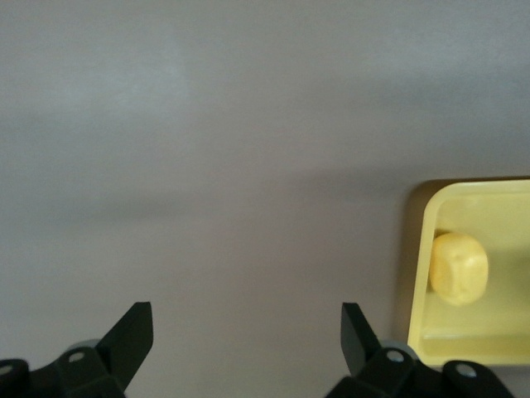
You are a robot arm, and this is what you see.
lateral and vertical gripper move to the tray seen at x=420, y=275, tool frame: 201 millimetres to the right, then 50 millimetres down
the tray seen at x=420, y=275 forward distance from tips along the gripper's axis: 232 millimetres
